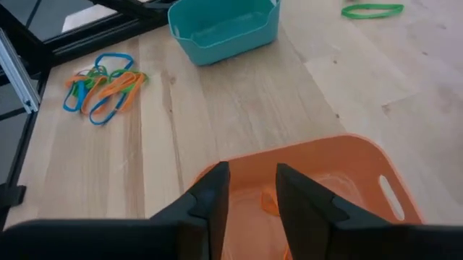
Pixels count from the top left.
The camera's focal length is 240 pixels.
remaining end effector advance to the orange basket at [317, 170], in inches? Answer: 3.8 inches.
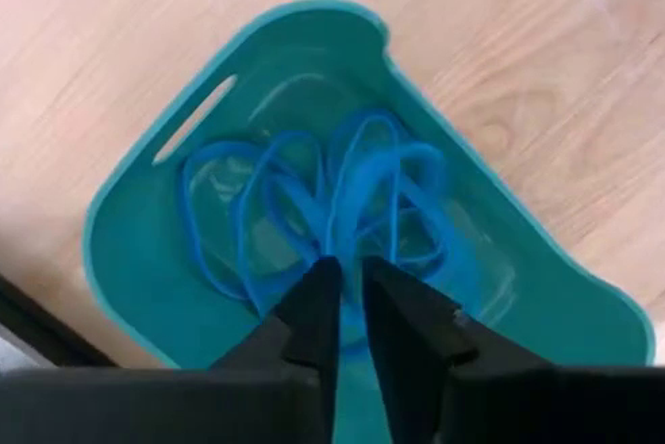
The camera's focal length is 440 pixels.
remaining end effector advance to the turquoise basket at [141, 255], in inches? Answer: 0.9 inches.
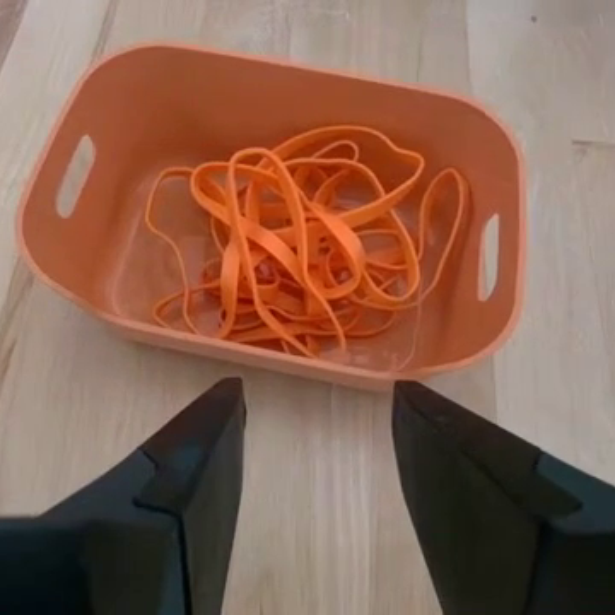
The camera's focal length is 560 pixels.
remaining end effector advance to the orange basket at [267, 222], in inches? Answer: 4.5 inches.
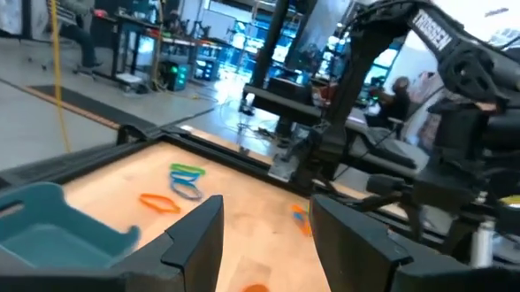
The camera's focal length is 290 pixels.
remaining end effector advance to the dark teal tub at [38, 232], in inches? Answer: 7.8 inches.
